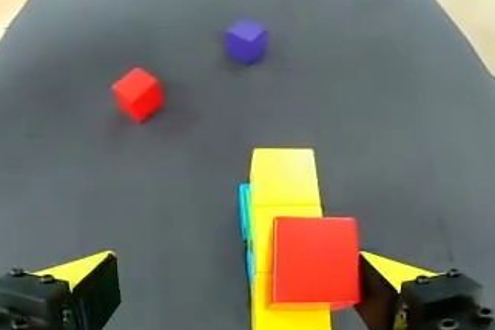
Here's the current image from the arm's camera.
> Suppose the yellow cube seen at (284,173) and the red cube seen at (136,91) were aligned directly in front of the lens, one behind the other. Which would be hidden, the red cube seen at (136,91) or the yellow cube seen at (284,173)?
the red cube
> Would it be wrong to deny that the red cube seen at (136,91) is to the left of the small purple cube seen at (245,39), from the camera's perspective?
yes
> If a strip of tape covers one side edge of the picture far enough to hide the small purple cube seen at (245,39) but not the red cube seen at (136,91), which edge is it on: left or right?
right
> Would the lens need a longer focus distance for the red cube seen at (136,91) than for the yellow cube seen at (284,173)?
yes
